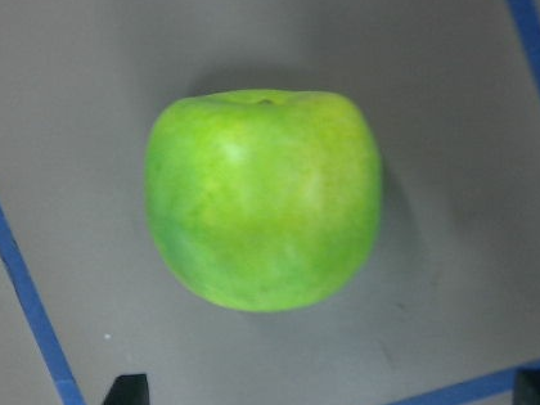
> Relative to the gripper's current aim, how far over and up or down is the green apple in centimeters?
1.8 centimeters left and 5.3 centimeters up in the gripper's frame.
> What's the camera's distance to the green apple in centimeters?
About 17.4 centimeters from the camera.
